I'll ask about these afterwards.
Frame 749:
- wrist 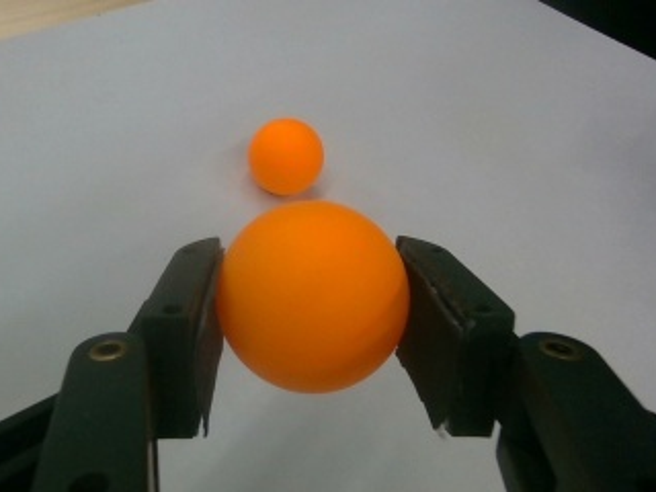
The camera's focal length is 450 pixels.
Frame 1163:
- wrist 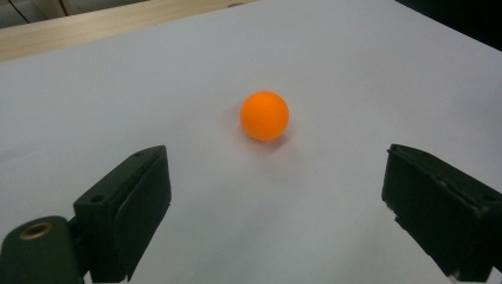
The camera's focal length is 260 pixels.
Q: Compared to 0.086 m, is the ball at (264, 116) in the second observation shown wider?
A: no
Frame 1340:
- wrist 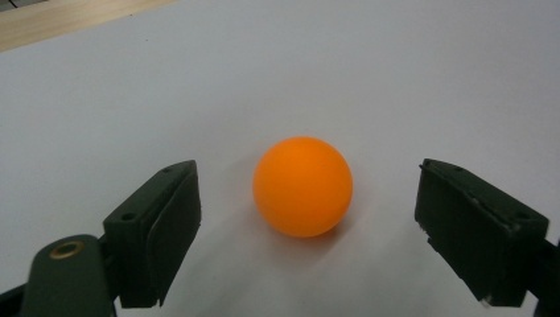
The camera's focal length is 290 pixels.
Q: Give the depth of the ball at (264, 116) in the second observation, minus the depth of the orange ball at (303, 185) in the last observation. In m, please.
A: 0.094 m
